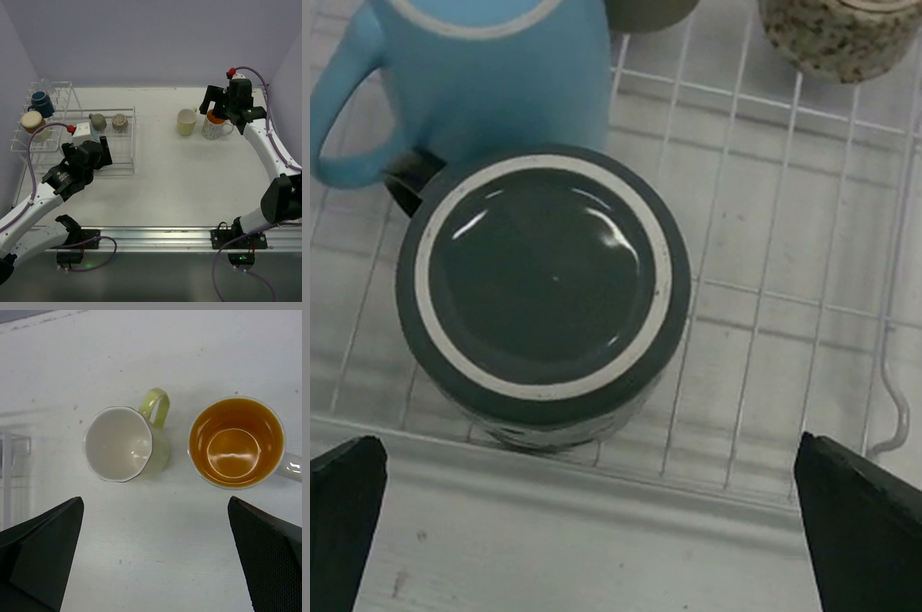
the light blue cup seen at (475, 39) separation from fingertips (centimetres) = 12.6
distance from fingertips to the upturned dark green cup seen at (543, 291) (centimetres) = 6.9
